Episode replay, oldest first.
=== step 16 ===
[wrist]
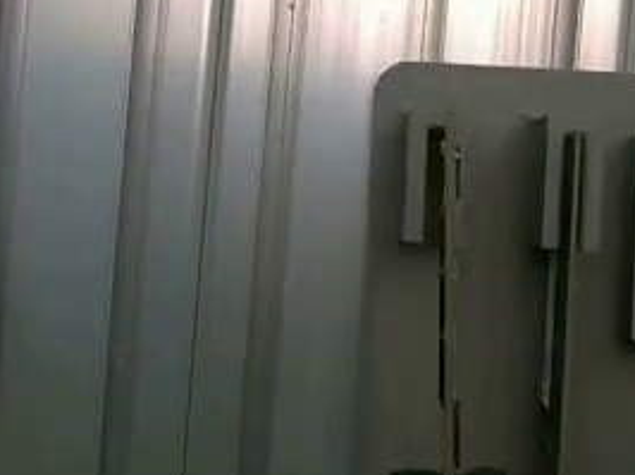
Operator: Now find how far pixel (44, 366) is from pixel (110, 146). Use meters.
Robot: 0.066 m
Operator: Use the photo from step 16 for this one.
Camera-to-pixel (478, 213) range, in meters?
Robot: 0.264 m
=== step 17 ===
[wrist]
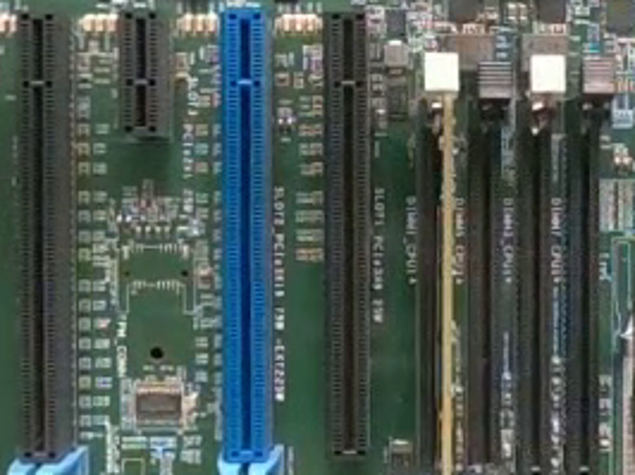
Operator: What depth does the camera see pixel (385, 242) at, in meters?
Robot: 0.197 m
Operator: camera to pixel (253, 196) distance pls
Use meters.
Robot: 0.188 m
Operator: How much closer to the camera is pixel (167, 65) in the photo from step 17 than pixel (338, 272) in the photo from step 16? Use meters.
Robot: 0.085 m
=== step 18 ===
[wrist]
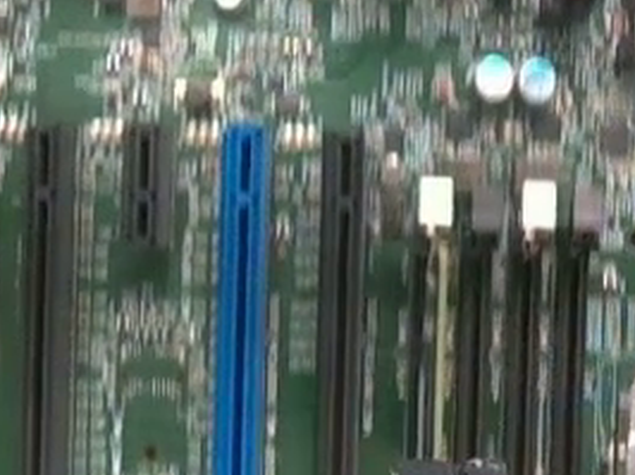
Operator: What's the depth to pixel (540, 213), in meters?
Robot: 0.181 m
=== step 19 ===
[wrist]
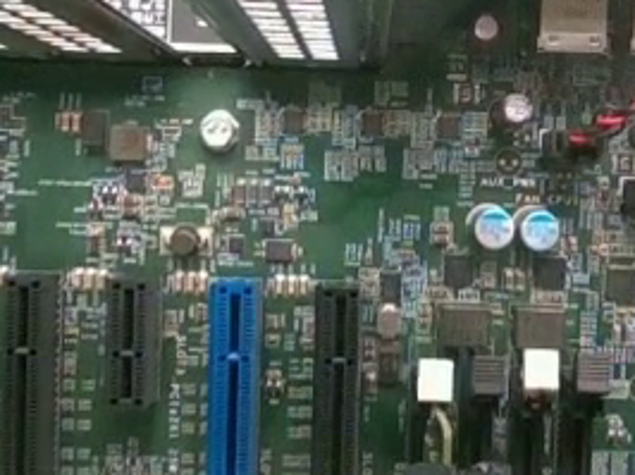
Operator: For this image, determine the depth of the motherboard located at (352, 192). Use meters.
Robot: 0.193 m
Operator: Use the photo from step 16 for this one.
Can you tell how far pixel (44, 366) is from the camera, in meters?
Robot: 0.279 m
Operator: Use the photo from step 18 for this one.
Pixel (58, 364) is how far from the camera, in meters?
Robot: 0.204 m
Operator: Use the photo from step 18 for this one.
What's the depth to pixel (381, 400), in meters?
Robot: 0.204 m
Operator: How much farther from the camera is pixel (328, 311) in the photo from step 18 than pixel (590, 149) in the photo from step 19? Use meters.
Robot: 0.027 m
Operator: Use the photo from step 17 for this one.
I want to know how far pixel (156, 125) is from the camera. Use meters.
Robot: 0.188 m
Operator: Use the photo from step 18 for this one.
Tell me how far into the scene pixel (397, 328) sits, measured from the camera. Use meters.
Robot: 0.203 m
